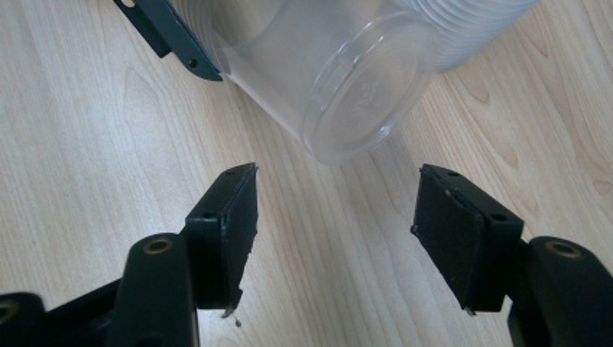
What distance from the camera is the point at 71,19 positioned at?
0.195 meters

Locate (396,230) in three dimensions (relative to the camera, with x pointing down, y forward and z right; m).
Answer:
(0.037, 0.204, 0.059)

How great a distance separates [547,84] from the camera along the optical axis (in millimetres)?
232

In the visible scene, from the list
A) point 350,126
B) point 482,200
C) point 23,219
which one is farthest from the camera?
point 23,219

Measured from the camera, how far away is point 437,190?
0.301ft

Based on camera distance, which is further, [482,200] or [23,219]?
[23,219]

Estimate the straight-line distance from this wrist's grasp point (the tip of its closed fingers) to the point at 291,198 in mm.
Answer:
88

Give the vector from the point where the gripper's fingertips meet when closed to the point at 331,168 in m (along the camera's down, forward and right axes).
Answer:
(-0.012, 0.091, 0.008)

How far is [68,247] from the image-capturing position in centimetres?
17.9

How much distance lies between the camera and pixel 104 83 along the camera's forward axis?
0.193 metres

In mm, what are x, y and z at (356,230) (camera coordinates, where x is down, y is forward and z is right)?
(36, 201, 33)

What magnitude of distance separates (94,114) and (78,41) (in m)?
0.049

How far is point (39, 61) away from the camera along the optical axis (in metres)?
0.190

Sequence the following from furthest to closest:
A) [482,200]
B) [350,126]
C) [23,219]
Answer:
[23,219] > [350,126] > [482,200]

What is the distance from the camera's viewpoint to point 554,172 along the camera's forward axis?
0.732 ft

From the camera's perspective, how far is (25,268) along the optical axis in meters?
0.175

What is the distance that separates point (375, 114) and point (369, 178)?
0.106 m

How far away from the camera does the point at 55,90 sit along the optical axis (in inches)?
7.43

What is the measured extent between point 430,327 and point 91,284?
205 millimetres

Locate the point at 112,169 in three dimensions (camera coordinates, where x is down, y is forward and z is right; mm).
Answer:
(-2, 187, -116)

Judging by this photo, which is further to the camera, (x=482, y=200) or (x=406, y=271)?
(x=406, y=271)

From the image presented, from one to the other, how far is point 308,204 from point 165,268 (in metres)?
0.141

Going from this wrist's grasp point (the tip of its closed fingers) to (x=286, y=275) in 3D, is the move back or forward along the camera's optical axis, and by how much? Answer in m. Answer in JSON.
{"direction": "forward", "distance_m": 0.079}

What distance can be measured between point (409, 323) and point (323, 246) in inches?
2.89

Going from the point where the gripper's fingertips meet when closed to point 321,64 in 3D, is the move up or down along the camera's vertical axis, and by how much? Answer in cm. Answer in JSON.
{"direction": "up", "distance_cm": 3.9}

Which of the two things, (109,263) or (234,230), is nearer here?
(234,230)

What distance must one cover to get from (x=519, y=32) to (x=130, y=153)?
0.945 feet
